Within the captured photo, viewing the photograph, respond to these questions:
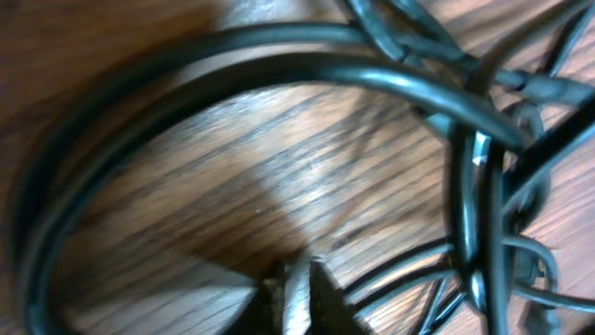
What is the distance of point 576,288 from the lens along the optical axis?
27.7cm

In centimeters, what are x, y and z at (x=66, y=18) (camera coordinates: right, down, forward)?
(-3.6, -2.3, 4.7)

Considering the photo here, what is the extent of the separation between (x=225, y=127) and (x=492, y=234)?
0.231ft

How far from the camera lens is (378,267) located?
118mm

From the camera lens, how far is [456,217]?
78 millimetres

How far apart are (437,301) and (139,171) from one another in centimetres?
15.3

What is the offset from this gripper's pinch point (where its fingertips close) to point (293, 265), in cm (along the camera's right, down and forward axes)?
(-0.1, -0.3, 0.1)

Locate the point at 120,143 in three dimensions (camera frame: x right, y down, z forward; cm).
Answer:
(-3.3, -0.5, 5.6)

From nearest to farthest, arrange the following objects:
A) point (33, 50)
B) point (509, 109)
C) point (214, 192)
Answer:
point (33, 50), point (214, 192), point (509, 109)

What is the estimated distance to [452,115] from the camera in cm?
6.6

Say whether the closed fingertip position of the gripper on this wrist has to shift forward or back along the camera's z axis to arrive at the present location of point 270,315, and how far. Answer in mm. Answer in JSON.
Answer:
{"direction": "back", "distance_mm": 29}

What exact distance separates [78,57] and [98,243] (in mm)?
39

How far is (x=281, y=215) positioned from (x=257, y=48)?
0.044m

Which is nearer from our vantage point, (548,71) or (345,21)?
(345,21)

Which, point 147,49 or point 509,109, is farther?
point 509,109

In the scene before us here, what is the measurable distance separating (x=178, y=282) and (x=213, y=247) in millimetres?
14

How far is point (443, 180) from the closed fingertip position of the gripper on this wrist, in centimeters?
6.3

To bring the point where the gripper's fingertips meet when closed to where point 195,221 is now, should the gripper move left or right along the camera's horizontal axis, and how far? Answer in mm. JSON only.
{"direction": "left", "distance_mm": 24}

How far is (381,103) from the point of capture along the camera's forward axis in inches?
3.18

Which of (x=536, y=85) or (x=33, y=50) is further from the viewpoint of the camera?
(x=536, y=85)

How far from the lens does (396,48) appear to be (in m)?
0.070

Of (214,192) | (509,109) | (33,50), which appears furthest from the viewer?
(509,109)

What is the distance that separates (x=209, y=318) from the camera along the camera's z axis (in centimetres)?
9.2

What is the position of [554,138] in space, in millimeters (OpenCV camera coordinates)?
(58, -7, 67)

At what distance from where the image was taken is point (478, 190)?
76 millimetres

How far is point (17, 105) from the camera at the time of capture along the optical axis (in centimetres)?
4.9

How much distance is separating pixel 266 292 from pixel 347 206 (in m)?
0.037
